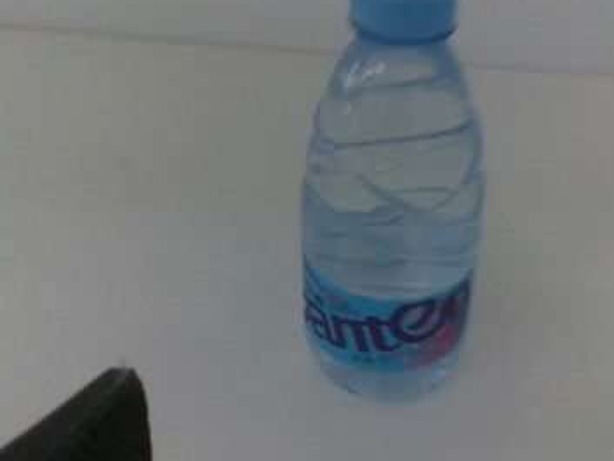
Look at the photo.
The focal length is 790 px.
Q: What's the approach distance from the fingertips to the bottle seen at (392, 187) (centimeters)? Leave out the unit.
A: 12.8
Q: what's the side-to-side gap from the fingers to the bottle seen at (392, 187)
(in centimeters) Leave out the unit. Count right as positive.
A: 0.6
